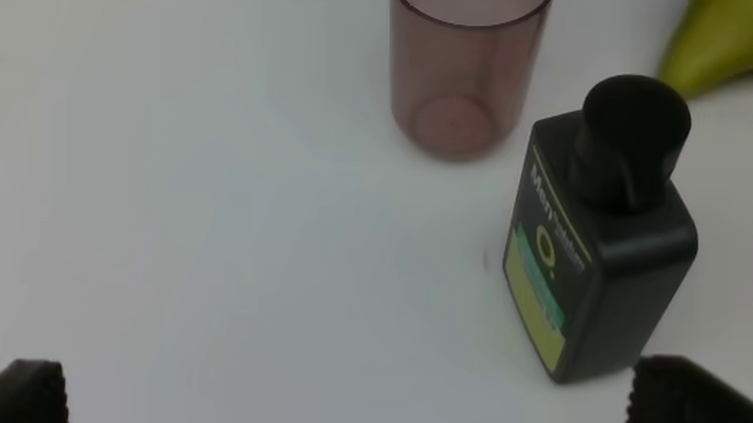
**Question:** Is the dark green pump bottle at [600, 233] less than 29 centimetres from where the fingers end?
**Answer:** yep

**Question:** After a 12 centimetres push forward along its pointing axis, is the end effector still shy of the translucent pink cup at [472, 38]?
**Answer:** yep

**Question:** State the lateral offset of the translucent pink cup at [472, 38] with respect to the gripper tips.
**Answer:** right: 5.5 centimetres

